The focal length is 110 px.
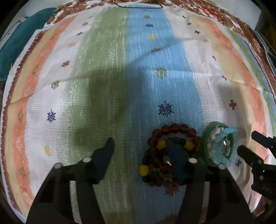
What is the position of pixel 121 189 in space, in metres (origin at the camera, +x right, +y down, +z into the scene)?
(-0.024, 0.098, 0.109)

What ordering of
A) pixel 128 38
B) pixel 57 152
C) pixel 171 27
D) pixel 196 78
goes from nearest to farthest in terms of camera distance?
1. pixel 57 152
2. pixel 196 78
3. pixel 128 38
4. pixel 171 27

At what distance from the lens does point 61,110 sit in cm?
13.5

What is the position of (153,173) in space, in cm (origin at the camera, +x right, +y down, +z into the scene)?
(1.6, 7.4, 11.6)

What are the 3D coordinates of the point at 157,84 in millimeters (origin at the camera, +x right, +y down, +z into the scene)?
(27, -44, 154)

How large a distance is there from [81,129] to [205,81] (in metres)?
0.22

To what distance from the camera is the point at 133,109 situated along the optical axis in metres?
0.14

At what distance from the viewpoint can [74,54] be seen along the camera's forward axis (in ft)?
0.55

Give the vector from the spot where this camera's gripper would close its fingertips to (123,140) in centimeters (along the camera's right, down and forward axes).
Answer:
(-2.0, -0.1, 0.0)

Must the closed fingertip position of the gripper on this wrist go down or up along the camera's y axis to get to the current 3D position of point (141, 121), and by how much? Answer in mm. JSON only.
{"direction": "up", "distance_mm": 25}

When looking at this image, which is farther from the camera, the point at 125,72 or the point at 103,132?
the point at 125,72

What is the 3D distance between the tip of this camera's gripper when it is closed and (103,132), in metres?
0.05

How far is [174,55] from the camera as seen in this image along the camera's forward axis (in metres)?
0.17

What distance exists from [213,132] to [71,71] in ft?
0.86

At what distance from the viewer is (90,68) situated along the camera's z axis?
15.9cm

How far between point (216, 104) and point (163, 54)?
0.428 ft

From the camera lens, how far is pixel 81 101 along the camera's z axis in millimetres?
141

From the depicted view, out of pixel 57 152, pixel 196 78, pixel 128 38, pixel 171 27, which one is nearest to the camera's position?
pixel 57 152

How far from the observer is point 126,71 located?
6.26 inches

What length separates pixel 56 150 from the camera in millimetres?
116

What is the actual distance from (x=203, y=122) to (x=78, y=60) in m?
0.25

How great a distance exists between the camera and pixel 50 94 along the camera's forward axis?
0.14m

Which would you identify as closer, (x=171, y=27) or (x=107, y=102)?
(x=107, y=102)

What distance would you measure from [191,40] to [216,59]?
2.99 inches

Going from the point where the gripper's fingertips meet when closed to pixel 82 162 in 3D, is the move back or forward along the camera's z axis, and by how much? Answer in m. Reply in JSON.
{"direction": "back", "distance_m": 0.059}

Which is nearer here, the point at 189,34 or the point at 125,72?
the point at 125,72

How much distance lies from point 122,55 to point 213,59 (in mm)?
202
